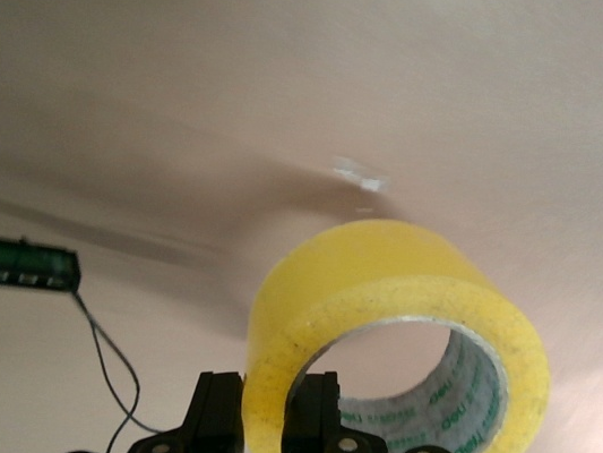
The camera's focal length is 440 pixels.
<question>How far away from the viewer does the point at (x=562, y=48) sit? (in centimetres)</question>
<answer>Depth: 20.6 centimetres.</answer>
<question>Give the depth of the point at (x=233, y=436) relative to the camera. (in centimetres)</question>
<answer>Close to 11.0 centimetres.</answer>
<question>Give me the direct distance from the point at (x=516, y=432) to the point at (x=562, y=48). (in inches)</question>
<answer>Estimated: 6.7 inches.</answer>
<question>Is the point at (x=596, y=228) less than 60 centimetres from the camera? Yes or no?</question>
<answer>Yes.</answer>
